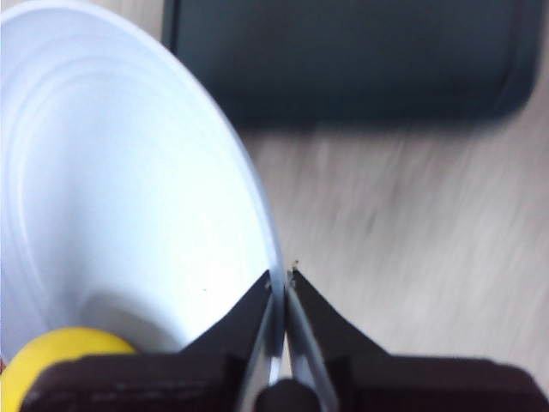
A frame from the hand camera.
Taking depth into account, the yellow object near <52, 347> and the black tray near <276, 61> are 22.0cm apart.
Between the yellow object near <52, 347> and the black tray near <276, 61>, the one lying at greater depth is the black tray.
